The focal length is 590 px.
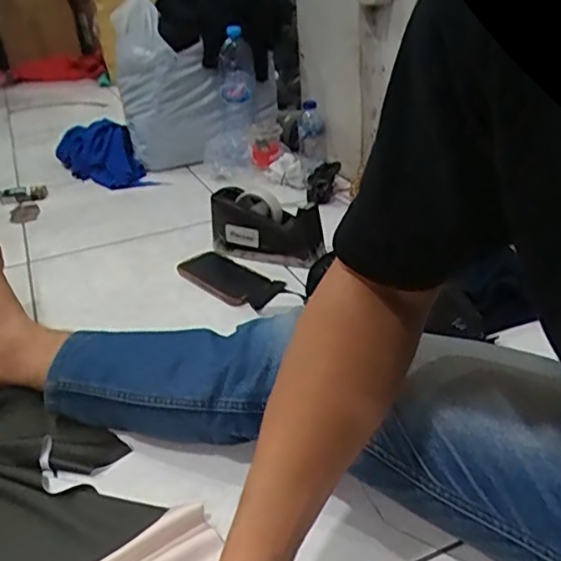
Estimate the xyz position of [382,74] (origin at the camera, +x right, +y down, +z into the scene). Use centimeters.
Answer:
(20.1, -40.5, 115.1)

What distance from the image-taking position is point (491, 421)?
45.6cm

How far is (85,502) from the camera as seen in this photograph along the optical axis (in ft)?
1.896

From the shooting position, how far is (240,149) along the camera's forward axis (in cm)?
129.6

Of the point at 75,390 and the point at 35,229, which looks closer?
the point at 75,390

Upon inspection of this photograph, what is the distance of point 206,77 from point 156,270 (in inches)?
21.65

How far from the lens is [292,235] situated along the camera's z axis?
945 millimetres

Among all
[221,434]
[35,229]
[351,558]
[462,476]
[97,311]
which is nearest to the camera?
[462,476]

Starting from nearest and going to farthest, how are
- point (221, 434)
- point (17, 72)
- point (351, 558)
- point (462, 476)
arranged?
point (462, 476) < point (351, 558) < point (221, 434) < point (17, 72)

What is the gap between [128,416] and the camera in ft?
2.047

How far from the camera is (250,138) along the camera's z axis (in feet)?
4.255

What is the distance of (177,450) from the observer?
2.086ft

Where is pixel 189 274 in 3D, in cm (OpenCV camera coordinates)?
(-14.5, -1.0, 94.0)

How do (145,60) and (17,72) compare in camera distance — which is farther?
(17,72)

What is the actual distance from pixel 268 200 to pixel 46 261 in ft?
1.343

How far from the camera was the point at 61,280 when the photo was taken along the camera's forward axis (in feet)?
3.124

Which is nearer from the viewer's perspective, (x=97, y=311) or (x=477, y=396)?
(x=477, y=396)

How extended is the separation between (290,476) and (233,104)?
41.45 inches

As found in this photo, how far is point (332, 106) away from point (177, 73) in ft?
1.161

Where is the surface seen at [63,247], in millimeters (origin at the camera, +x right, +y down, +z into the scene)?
(-402, -61, 1085)

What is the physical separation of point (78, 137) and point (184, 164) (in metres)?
0.313

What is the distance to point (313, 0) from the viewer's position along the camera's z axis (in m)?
1.194

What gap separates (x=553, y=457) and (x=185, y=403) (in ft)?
1.086
